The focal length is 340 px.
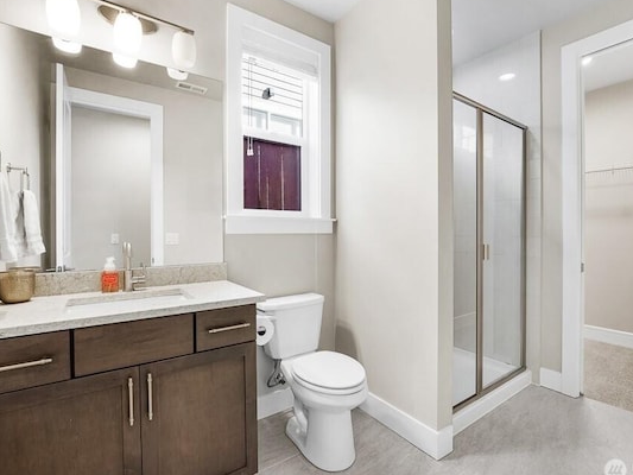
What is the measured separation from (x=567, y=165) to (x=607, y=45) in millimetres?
800

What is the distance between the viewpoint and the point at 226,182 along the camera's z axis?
2.05 m

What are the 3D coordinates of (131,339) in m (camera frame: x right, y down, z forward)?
(-0.67, 0.37, 1.30)

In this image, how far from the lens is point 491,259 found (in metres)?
2.38

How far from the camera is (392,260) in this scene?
2.00 meters

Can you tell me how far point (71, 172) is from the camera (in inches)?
67.2

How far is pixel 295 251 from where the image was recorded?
7.55ft

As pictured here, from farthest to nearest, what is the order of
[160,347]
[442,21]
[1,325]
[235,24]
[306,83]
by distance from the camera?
[306,83] > [235,24] > [442,21] > [160,347] > [1,325]

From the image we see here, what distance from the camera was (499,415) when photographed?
2.07 m

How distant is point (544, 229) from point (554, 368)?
102cm

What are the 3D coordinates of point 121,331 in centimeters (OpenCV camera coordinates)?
(-70, 34, 128)

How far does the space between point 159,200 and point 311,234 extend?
3.15 feet

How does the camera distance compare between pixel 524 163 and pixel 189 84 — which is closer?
pixel 189 84

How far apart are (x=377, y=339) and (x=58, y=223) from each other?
5.86 feet

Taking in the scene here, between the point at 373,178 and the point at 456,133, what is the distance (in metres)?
0.66

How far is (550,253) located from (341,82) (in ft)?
6.47

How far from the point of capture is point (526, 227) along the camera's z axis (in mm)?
2533

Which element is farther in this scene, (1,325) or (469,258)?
(469,258)

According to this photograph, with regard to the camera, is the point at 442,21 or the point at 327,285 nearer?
the point at 442,21

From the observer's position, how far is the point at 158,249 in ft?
6.19

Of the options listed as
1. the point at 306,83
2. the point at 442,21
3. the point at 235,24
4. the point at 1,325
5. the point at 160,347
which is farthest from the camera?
the point at 306,83

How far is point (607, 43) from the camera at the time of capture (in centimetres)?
211

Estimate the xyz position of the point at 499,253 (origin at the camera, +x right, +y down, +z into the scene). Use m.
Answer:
(1.37, 0.12, 2.44)
